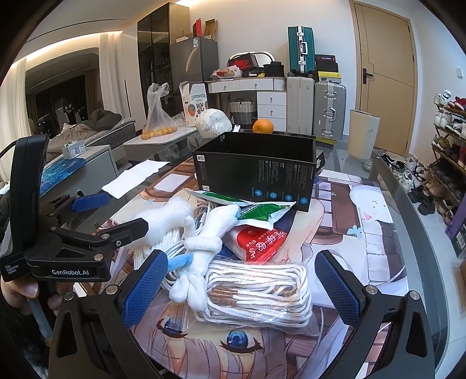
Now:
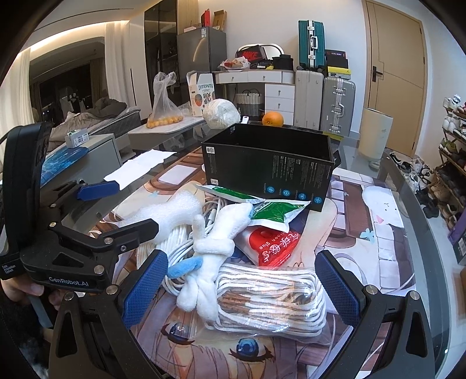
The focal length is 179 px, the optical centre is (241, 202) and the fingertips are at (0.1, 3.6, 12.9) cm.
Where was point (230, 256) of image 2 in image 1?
[218, 253]
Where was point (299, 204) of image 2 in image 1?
[285, 205]
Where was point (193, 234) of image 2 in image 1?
[185, 234]
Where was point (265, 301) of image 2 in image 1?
[251, 293]
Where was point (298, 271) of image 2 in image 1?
[283, 265]
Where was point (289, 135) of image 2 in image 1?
[275, 140]
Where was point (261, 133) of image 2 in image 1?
[249, 140]
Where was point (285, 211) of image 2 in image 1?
[270, 211]
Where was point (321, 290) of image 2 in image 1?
[305, 283]
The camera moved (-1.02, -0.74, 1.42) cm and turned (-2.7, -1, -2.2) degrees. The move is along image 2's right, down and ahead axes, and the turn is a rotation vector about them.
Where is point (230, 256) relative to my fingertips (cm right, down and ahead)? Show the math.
Same point in image 1: (218, 253)
Lens distortion: small
With the camera's turn undone = (218, 253) rotated by (2.7, 1, 2.2) degrees = (220, 243)
Parallax in y = 243 - 256 = -13 px
Pixels from centre = 243 - 202 = 41 px
Depth = (focal length * move down - pixels from centre * move ahead) / parallax = (179 * (-0.74) - 41 * 1.42) / (-13) = (-132.46 - 58.22) / (-13) = -190.68 / (-13) = 14.7 cm
Right of the camera = (x - centre x) * depth / focal length = (230 - 241) * 14.7 / 179 = -0.9 cm
Down from the camera = (y - centre y) * depth / focal length = (256 - 202) * 14.7 / 179 = 4.4 cm
From the fingertips = (right, down, depth) - fingertips = (-0.9, 4.4, 14.7) - (0.1, 3.6, 12.9) = (-1.0, 0.8, 1.8) cm
Would the fingertips close on that exact spot? maybe
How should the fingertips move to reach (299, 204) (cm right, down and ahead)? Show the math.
Same point in image 1: (285, 205)
Lens distortion: too large to triangulate
Estimated depth ≈ 20.7 cm
Right of the camera ≈ 6.9 cm
Down from the camera ≈ 0.3 cm
From the fingertips = (right, down, depth) - fingertips = (6.9, 0.3, 20.7) - (0.1, 3.6, 12.9) = (6.8, -3.3, 7.8) cm
Would the fingertips close on that exact spot? no
